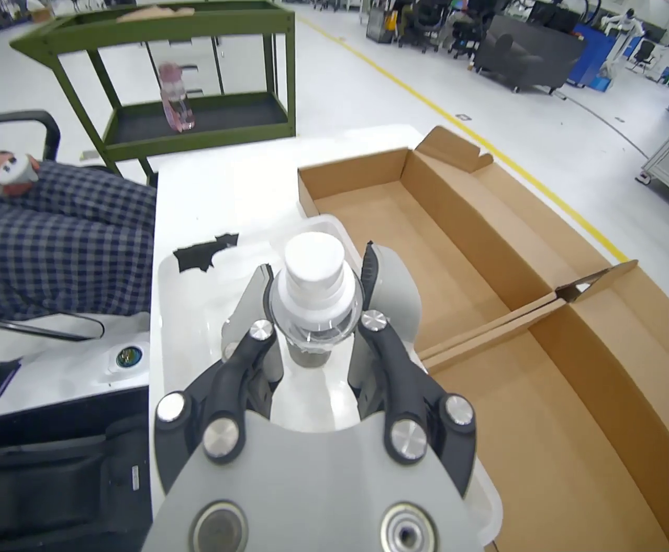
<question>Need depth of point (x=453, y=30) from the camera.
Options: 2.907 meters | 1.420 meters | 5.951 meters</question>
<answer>2.907 meters</answer>
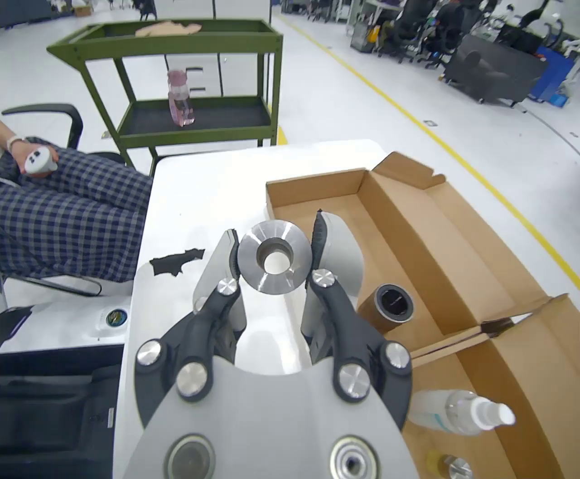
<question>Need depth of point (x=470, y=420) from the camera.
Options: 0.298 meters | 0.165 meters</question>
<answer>0.165 meters</answer>
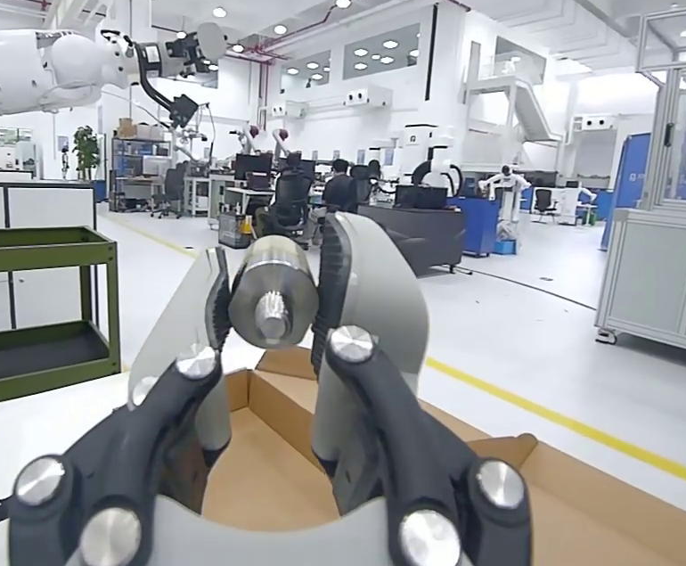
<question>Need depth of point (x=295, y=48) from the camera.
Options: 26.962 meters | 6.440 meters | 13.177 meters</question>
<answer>6.440 meters</answer>
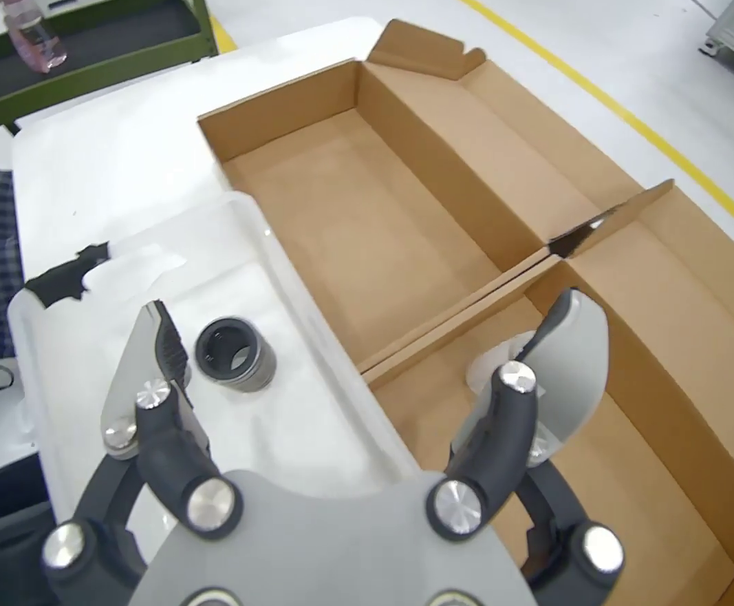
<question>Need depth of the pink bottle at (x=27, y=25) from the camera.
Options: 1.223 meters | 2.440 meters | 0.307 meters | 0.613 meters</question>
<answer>0.613 meters</answer>
